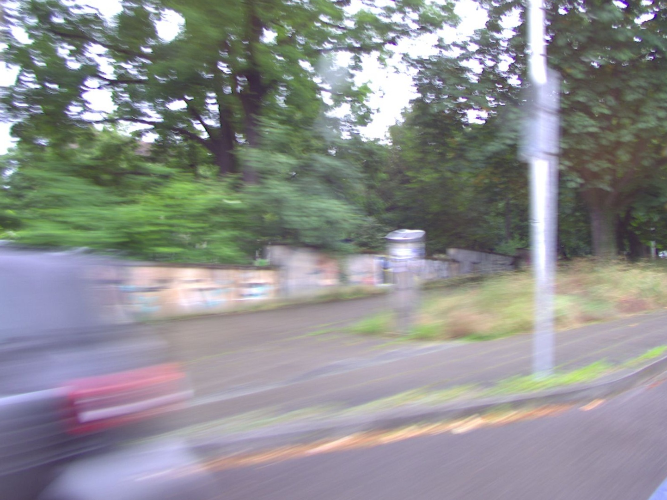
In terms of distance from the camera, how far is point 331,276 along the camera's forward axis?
13650mm

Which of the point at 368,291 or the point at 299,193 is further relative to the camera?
the point at 368,291

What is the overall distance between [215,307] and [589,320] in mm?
7512

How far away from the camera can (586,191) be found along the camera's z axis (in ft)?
62.7

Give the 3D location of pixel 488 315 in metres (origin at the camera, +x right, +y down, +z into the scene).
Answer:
(2.64, 1.08, 7.97)

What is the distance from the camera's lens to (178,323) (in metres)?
8.60

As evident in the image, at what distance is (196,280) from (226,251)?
136cm

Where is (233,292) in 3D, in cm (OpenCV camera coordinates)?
(-233, 95, 1053)

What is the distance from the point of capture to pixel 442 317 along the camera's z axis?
8.18 m

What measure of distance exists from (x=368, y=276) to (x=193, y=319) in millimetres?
7369

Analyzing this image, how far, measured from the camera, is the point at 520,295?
8.59 metres

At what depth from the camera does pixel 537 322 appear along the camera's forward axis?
8.09m

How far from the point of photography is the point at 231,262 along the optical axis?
39.2ft

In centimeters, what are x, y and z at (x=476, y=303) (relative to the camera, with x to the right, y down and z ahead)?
(264, 96, 863)

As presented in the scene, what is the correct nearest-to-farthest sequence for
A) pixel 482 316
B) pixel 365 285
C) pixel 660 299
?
pixel 482 316
pixel 660 299
pixel 365 285

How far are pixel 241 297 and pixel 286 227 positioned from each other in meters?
3.02

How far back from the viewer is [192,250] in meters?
10.1

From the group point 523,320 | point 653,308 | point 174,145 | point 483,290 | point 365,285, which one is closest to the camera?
point 523,320

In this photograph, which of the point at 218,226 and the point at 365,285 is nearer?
the point at 218,226

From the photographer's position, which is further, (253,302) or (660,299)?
(660,299)

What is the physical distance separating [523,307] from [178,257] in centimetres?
676

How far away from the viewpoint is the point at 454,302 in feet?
28.2

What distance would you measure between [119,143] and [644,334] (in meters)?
22.8
